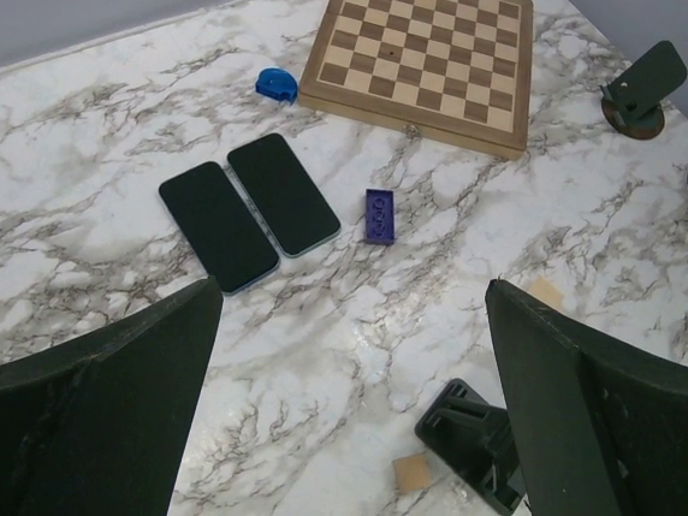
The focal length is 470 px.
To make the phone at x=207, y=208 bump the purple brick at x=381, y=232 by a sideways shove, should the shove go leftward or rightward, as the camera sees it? rightward
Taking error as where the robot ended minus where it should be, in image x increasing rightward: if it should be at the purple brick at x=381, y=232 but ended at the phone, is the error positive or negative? negative
